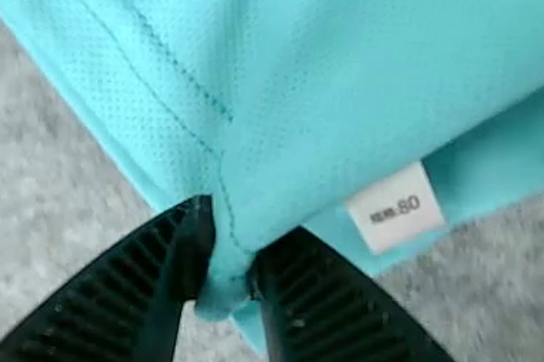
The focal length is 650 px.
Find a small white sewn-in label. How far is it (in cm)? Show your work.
Pixel: (396, 210)
Edge pixels: (358, 228), (433, 191)
Size in pixels = √((433 − 358)² + (228 − 191)²) = 84 px
True size ≈ 1.6 cm
Distance = focal length × true size ÷ size in pixels = 650 × 1.6 ÷ 84 = 12.4 cm
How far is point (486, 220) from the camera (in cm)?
13.6
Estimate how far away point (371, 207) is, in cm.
12.1
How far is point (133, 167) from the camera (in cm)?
13.5
